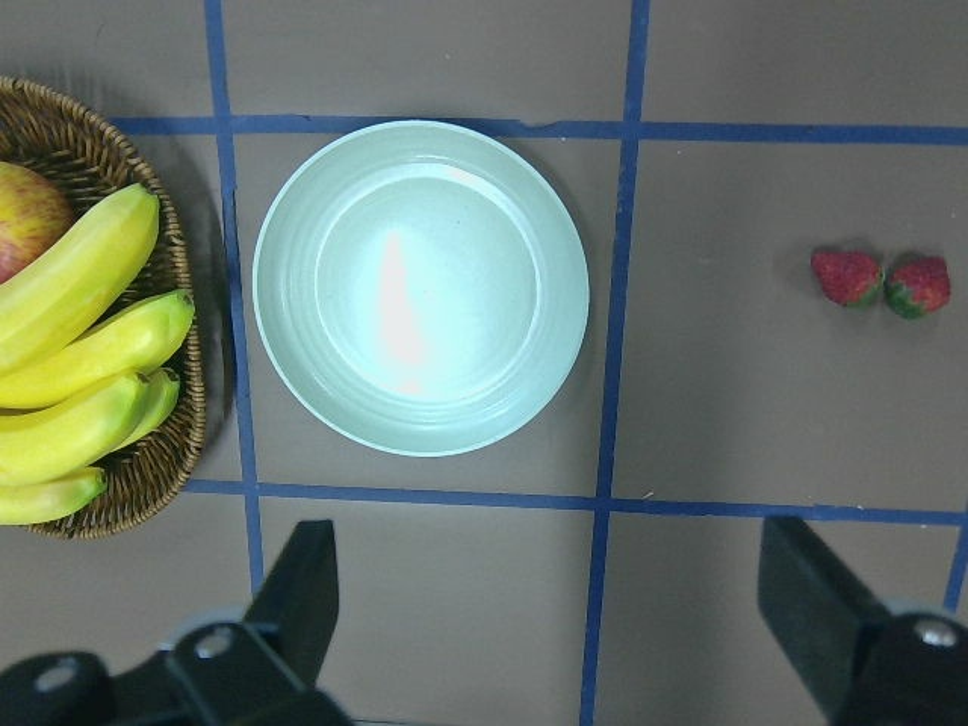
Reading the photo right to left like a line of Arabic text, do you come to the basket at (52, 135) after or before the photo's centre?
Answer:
After
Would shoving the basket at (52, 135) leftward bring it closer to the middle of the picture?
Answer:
No
